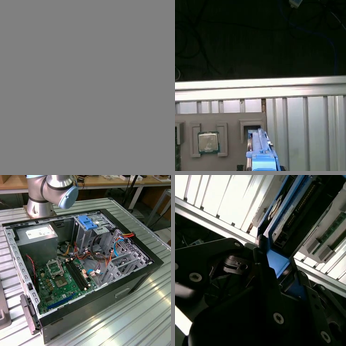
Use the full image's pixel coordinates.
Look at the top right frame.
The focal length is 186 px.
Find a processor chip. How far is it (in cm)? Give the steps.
Pixel: (208, 142)
Endpoints: (198, 143), (219, 141)
Span in pixels = √((219 − 198)² + (143 − 141)²) = 21 px
Real span ≈ 3.7 cm
Distance from the camera = focal length × real span ÷ span in pixels = 186 × 3.7 ÷ 21 = 32.8 cm
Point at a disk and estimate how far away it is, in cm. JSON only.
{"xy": [263, 165], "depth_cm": 12.8}
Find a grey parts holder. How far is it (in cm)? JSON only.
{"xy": [229, 121], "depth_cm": 33.3}
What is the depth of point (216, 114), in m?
0.334
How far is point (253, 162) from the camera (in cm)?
13.2
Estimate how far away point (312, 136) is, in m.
0.354
